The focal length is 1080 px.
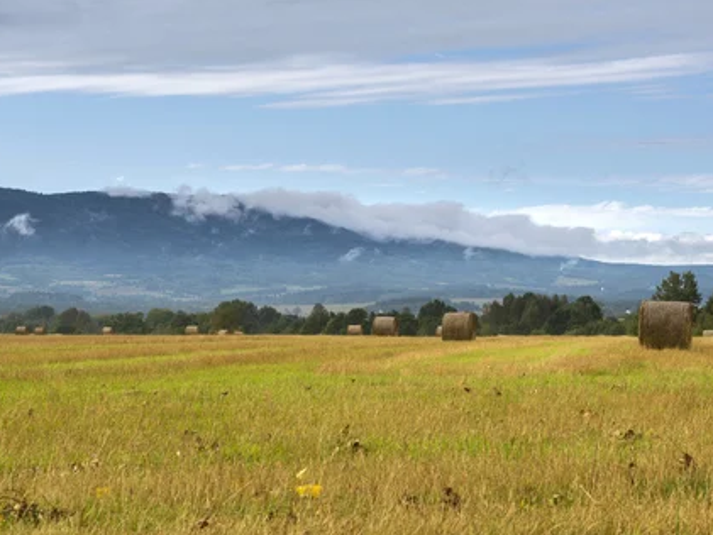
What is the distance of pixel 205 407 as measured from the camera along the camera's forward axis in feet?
57.0

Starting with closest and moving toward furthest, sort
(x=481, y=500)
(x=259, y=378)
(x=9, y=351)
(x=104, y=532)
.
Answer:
(x=104, y=532) → (x=481, y=500) → (x=259, y=378) → (x=9, y=351)

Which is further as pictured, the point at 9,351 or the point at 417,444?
the point at 9,351

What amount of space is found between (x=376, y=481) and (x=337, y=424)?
5.24m

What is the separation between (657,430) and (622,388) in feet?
22.6

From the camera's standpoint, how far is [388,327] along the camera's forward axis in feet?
233

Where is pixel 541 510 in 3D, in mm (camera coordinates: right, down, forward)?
(1356, 1787, 7821)

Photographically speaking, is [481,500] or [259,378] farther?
[259,378]

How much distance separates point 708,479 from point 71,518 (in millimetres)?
5663

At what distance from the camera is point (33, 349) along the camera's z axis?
150ft

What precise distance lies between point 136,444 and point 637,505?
672cm

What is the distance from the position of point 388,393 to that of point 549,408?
4.13 meters

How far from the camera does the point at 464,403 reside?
671 inches

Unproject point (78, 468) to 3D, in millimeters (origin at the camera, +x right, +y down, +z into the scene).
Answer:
(-2747, 1990, 10790)

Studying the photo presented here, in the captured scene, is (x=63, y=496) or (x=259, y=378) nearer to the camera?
(x=63, y=496)

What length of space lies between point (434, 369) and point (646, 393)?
8366 mm

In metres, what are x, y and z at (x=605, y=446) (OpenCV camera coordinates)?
(2.83, 2.03, 12.07)

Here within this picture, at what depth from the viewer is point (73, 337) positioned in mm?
74557

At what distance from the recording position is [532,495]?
8888 mm

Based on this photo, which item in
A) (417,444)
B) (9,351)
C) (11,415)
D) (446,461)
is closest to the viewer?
(446,461)

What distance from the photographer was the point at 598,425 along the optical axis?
14.1 metres

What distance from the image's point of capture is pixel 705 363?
27004 mm

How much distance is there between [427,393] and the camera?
1924cm
